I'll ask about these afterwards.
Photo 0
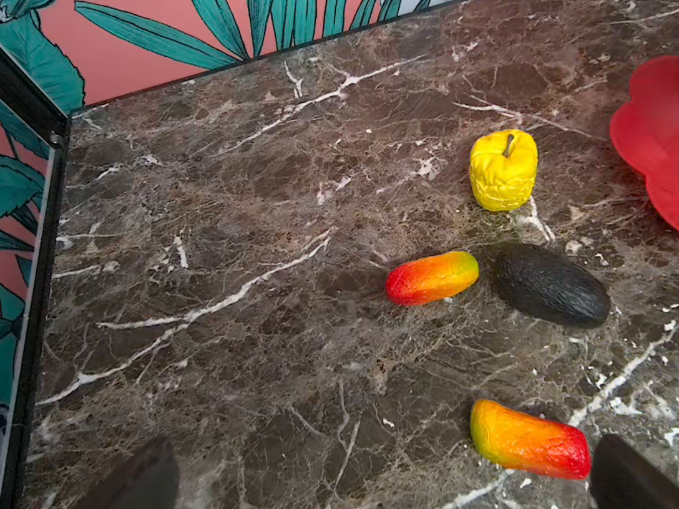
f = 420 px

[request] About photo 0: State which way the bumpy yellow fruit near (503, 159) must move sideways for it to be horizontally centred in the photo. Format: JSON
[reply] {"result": "left"}
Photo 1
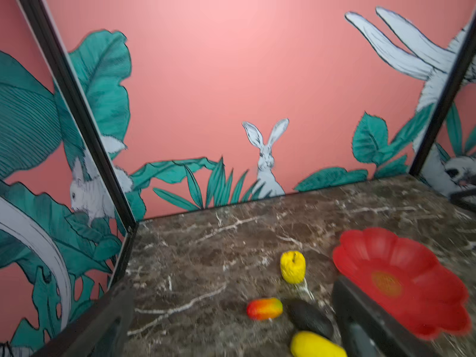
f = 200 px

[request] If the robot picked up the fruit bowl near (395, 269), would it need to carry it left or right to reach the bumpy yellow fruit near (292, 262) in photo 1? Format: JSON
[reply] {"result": "left"}
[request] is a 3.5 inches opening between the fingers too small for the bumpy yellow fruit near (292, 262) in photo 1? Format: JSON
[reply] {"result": false}
